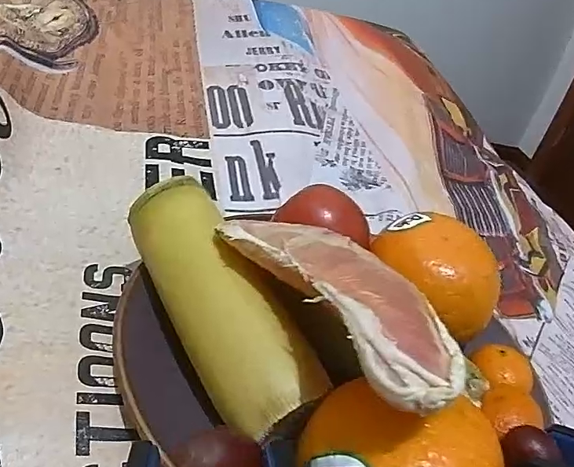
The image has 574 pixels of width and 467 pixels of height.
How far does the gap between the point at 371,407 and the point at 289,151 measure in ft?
0.748

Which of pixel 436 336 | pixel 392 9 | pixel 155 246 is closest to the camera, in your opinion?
pixel 436 336

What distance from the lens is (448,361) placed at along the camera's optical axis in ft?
0.346

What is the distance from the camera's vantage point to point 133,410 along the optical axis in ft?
0.431

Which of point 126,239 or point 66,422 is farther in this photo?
point 126,239

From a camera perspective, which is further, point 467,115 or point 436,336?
point 467,115

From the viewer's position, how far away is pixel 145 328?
0.537ft

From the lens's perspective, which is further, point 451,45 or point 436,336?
point 451,45

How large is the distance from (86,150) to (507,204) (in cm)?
31.8

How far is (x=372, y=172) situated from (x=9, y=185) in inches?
9.09

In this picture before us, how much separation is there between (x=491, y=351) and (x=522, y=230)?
191 millimetres

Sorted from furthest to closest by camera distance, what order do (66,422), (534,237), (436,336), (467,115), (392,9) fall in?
1. (392,9)
2. (467,115)
3. (534,237)
4. (66,422)
5. (436,336)

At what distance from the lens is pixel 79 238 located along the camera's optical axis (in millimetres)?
216

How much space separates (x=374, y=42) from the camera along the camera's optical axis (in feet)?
1.581

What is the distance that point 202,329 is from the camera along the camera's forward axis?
152 mm

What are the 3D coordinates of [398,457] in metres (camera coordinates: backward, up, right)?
(-0.105, -0.052, 0.028)

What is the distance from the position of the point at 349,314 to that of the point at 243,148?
0.739 ft

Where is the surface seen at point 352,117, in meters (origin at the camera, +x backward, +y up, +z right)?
(-0.377, 0.093, 0.054)

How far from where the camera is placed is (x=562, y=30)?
1.714 meters

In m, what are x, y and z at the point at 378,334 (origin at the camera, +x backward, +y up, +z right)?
(-0.101, -0.021, 0.020)

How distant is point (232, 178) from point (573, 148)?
2064mm

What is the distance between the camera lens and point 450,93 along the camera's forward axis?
19.66 inches

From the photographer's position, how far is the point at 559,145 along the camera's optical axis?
1.918 metres
